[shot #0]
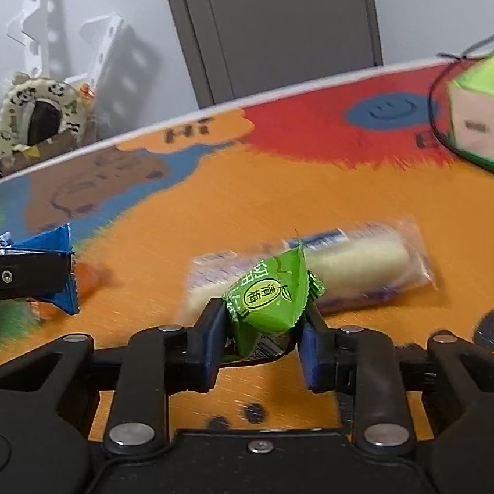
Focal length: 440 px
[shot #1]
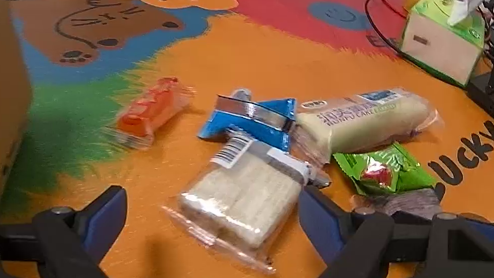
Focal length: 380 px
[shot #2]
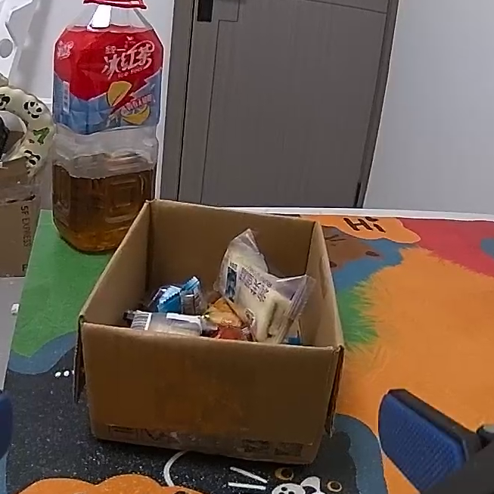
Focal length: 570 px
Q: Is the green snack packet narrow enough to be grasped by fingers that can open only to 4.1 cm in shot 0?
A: Yes.
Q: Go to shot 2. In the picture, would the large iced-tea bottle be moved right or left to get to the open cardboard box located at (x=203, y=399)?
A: Right.
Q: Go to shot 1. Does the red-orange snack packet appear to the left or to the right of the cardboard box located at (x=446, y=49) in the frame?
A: Left.
